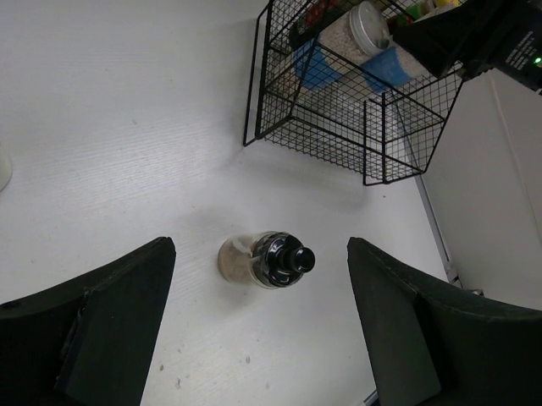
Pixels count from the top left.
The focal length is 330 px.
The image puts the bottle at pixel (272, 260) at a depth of 33.5 cm.
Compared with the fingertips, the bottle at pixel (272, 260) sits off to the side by 0.5 cm right.
